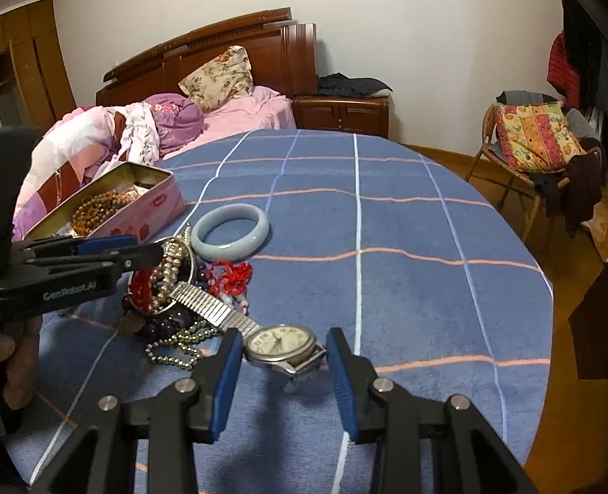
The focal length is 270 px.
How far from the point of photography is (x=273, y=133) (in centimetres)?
42.3

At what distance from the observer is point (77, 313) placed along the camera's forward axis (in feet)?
0.59

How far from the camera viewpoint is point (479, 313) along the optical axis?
14.9 cm

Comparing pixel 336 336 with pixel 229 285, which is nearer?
pixel 336 336

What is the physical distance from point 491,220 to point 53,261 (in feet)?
1.18

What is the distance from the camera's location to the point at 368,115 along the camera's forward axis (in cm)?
127.5

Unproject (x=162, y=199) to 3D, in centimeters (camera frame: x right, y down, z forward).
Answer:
(-15.1, -5.4, 25.5)

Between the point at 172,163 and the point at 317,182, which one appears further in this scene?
the point at 172,163

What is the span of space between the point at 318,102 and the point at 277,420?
1.49m

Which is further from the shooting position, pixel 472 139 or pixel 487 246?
pixel 472 139

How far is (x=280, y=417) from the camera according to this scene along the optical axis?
0.12 m

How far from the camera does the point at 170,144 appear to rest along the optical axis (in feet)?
2.95

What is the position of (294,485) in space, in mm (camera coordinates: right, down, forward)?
(-2, 114, 90)

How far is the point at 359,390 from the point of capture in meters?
0.07

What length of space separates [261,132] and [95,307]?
37.9 centimetres

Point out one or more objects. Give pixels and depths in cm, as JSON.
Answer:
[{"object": "blue plaid tablecloth", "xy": [397, 232], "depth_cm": 21.7}, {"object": "steel-banded wristwatch", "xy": [281, 344], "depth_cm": 11.2}]

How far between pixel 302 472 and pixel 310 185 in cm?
26.1

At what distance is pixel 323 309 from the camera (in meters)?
0.17
